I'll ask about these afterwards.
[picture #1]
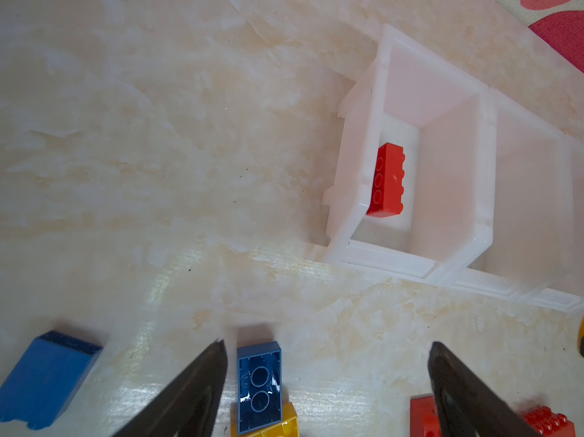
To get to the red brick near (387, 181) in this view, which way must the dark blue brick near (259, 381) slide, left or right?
Right
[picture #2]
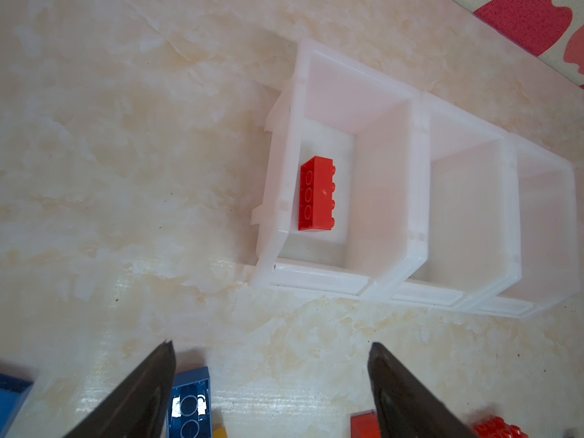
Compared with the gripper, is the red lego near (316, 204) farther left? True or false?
False
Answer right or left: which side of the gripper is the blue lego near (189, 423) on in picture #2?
Left
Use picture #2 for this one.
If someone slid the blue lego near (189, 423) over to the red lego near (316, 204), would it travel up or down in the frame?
Up
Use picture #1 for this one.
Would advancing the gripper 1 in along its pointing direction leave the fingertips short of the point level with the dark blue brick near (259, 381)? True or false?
True
